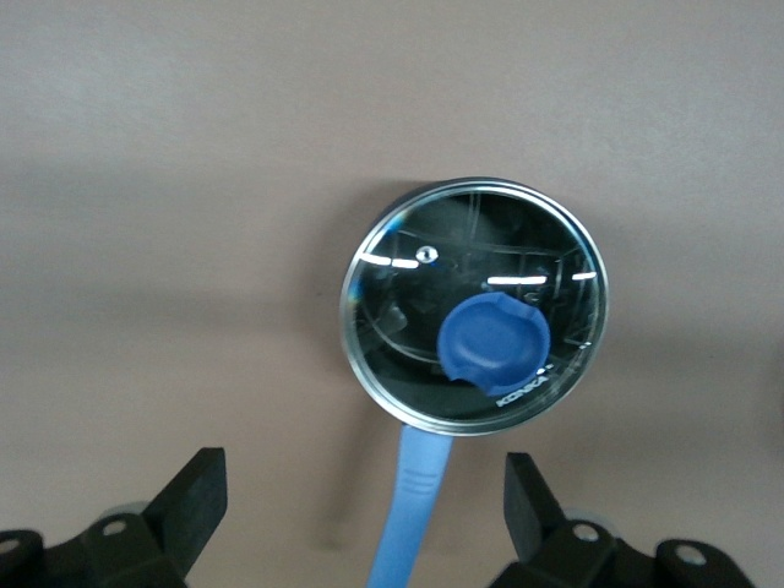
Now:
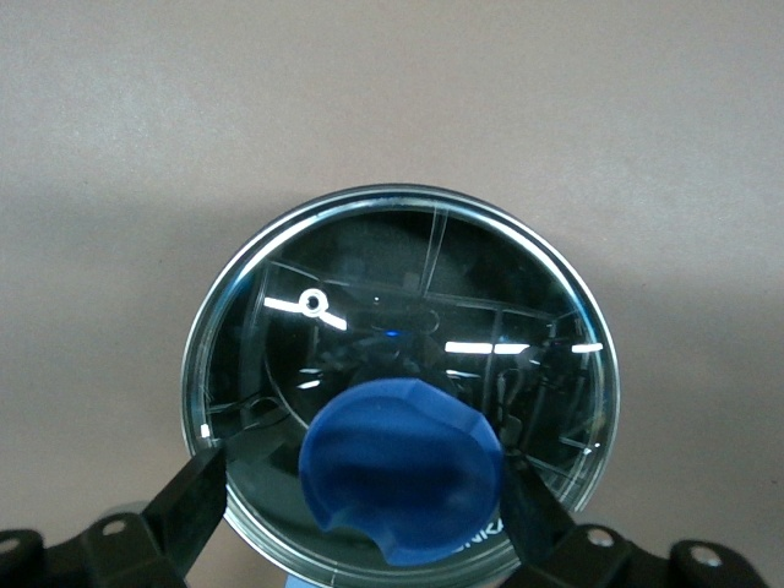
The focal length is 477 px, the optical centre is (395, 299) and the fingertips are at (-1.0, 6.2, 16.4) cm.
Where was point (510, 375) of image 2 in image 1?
[532, 297]
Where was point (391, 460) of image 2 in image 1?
[488, 338]
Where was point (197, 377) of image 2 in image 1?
[355, 306]
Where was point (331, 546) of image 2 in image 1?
[434, 408]
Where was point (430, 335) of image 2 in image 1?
[476, 273]
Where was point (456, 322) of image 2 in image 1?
[493, 264]
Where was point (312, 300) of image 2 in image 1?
[425, 253]
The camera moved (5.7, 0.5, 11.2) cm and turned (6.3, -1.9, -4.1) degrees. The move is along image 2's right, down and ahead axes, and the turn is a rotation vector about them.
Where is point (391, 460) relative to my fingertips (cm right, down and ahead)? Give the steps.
In image 1: (488, 338)
Lens distortion: small
Corrected for the turn = (488, 338) rotated by (-6.3, 1.9, 4.1) degrees = (501, 399)
Disparity in x = 501 - 391 = 110 px
Pixels from centre = 501 - 395 = 106 px
Depth = (focal length × move right - pixels from centre × move ahead) / disparity = (477 × 5.7 - 106 × 11.2) / 110 = (2718.9 - 1187.2) / 110 = 1531.7 / 110 = 13.9 cm
Right of the camera = (x - centre x) × depth / focal length = (391 - 395) × 13.9 / 477 = -0.1 cm
Down from the camera = (y - centre y) × depth / focal length = (460 - 299) × 13.9 / 477 = 4.7 cm
From the fingertips = (right, down, depth) - fingertips = (-0.1, 4.7, 13.9) - (-1.0, 6.2, 16.4) = (0.9, -1.5, -2.5) cm
Would the fingertips close on that exact spot? maybe
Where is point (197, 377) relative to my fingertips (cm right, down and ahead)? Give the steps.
In image 1: (355, 306)
Lens distortion: small
Corrected for the turn = (355, 306) rotated by (-6.3, 1.9, 4.1) degrees = (368, 356)
Disparity in x = 368 - 197 = 171 px
Pixels from centre = 368 - 395 = -27 px
Depth = (focal length × move right - pixels from centre × move ahead) / disparity = (477 × 5.7 - (-27) × 11.2) / 171 = (2718.9 - (-302.4)) / 171 = 3021.3 / 171 = 17.7 cm
Right of the camera = (x - centre x) × depth / focal length = (197 - 395) × 17.7 / 477 = -7.3 cm
Down from the camera = (y - centre y) × depth / focal length = (377 - 299) × 17.7 / 477 = 2.9 cm
From the fingertips = (right, down, depth) - fingertips = (-7.3, 2.9, 17.7) - (-1.0, 6.2, 16.4) = (-6.3, -3.3, 1.3) cm
Would the fingertips close on that exact spot? no
